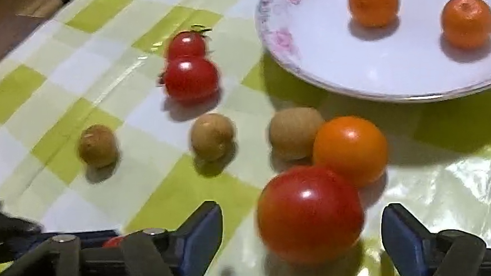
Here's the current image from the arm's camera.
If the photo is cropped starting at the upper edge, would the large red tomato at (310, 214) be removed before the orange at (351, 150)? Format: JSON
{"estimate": "no"}

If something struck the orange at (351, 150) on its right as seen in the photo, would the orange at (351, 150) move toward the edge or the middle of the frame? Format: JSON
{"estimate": "the middle"}

